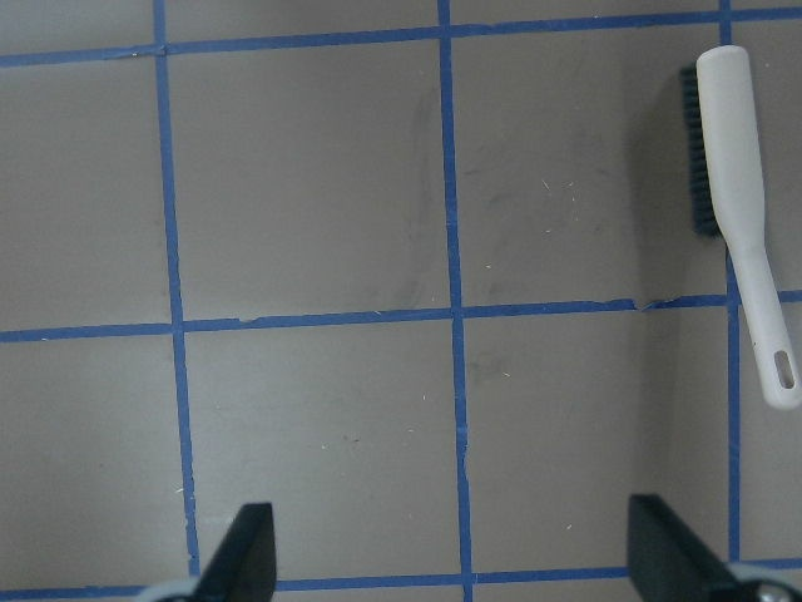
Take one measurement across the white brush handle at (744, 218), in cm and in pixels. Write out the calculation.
True span ≈ 27.2 cm
Edges: (717, 47), (775, 406)
Span in the image = √((775 - 717)² + (406 - 47)²) = 364 px
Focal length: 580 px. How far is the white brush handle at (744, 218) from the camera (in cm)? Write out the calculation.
Depth = focal length × true span / span in the image = 580 × 27.2 / 364 = 43.3 cm
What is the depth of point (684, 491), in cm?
50.9
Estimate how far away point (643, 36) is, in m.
0.485
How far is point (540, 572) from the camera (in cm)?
51.6
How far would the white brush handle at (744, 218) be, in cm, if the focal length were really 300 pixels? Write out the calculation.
Depth = focal length × true span / span in the image = 300 × 27.2 / 364 = 22.4 cm
